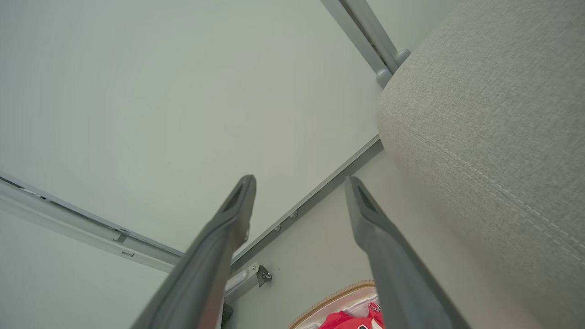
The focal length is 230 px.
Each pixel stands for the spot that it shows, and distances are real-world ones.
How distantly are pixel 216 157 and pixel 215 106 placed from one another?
0.531ft

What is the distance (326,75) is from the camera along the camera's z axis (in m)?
0.604

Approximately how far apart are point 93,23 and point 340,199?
81.6 centimetres

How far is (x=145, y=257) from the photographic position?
74.3 centimetres

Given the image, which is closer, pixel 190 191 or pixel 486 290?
pixel 486 290

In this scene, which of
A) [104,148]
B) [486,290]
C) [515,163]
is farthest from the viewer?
[104,148]

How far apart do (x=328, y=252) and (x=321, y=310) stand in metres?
0.256

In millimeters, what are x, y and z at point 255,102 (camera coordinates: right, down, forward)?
(-102, -168, 619)

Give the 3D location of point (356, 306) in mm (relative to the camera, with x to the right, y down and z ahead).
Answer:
(125, 279, 432)

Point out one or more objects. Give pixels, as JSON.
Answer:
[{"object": "clothing", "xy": [351, 320]}]

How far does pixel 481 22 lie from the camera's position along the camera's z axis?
25.5 centimetres

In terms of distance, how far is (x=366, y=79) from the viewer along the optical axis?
2.042ft

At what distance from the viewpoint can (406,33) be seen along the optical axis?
57.3 centimetres

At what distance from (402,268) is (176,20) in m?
0.636

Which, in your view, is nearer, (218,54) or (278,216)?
(218,54)

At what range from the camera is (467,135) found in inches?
8.48

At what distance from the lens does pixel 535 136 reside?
0.164m

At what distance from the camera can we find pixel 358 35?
0.566 m
